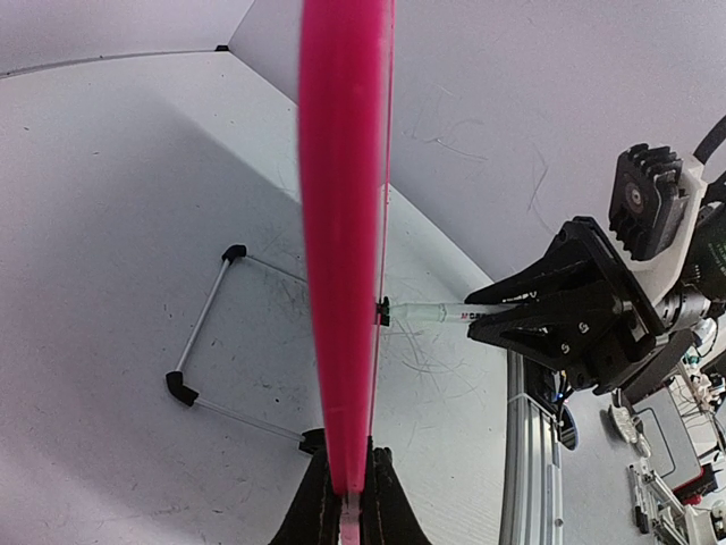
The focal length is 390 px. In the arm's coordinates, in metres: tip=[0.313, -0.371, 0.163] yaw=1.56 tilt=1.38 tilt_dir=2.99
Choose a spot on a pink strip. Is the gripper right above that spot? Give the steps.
Pink strip: at (344, 178)
Spot straight below the gripper: (197, 529)
Gap right in the image ≈ -0.049 m (measured in the arm's xy plane; from this camera angle, the point appears right of the landing spot)
Gap up in the image ≈ -0.012 m (measured in the arm's xy plane; from this camera angle, the point appears above the landing spot)
Image right, in the arm's axes = (cos(yaw), sin(yaw)) = (cos(1.56), sin(1.56)) = (0.011, 1.000)
Image up, in the arm's axes = (-sin(yaw), cos(yaw)) = (-1.000, 0.011)
Move = gap right × image right + gap up × image up = -0.049 × (0.011, 1.000) + (-0.012) × (-1.000, 0.011) = (0.011, -0.049) m
Target = tip + move = (0.313, -0.371) + (0.011, -0.049) = (0.324, -0.420) m
Length of the move = √(0.011² + (-0.049)²) = 0.050 m
Lined up (within 0.02 m)? 0.050 ≥ 0.02, so no
